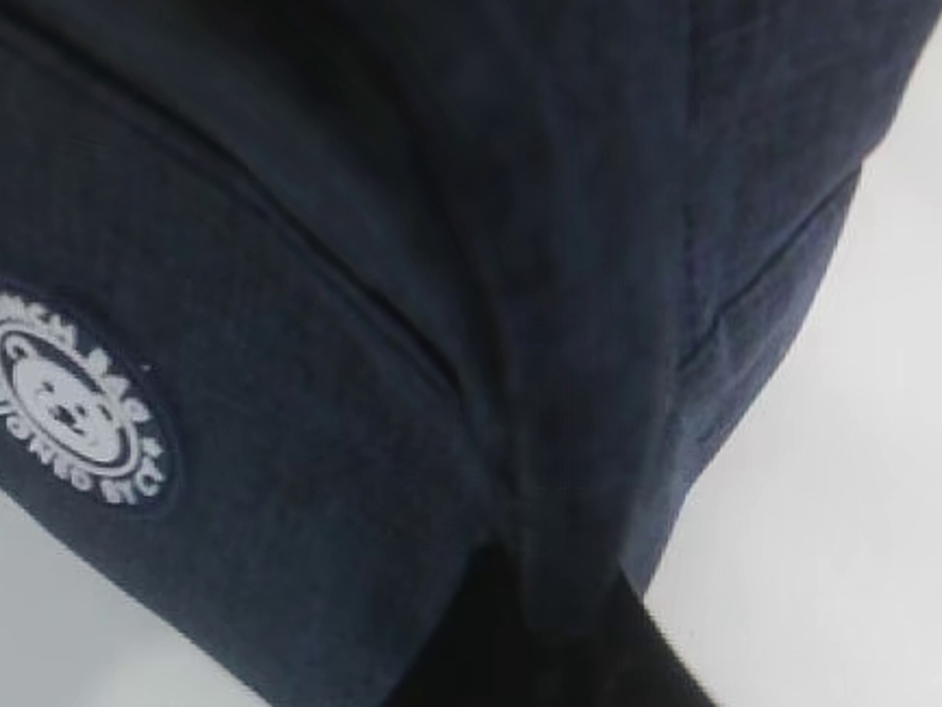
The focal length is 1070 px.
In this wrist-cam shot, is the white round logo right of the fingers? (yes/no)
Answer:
no
